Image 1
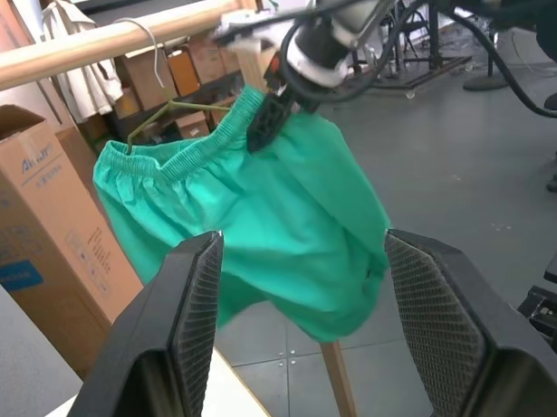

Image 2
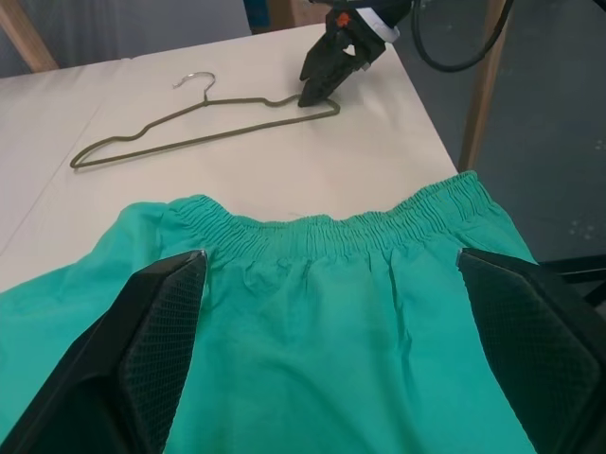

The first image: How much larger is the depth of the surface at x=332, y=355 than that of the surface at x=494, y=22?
31.1 cm

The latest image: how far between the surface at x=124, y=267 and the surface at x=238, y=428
11.8 cm

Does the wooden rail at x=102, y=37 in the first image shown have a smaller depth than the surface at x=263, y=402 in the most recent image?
no

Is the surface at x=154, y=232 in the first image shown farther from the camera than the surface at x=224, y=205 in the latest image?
yes

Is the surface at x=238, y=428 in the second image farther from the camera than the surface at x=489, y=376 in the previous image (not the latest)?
yes

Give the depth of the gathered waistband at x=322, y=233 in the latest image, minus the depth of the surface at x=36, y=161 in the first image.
-58.7 cm

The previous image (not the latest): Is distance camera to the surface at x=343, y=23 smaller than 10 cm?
no

